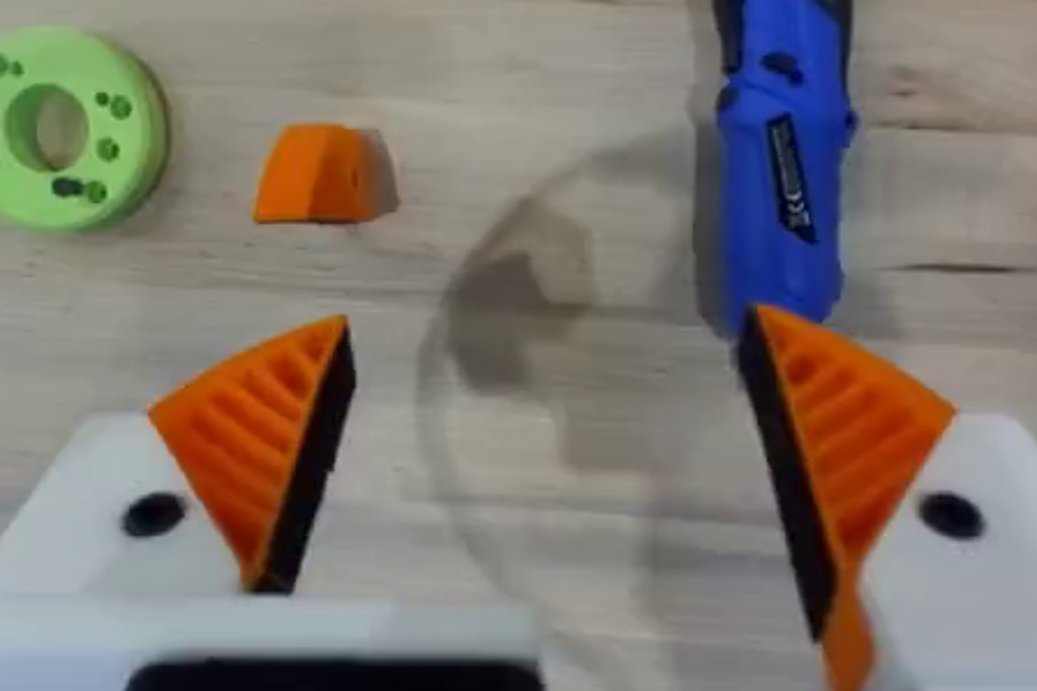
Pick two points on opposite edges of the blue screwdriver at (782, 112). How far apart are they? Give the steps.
Actual span ≈ 5.4 cm
Opposite edges: (718, 113), (854, 112)
Span in pixels = √((854 - 718)² + (113 - 112)²) = 136 px
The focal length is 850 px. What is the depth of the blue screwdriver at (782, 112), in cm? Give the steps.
Depth = focal length × actual span / span in pixels = 850 × 5.4 / 136 = 33.8 cm
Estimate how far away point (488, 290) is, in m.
0.381
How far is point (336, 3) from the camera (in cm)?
37.6
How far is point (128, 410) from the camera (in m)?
0.393
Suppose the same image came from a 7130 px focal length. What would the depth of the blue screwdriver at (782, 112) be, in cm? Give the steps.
Depth = focal length × actual span / span in pixels = 7130 × 5.4 / 136 = 283.1 cm
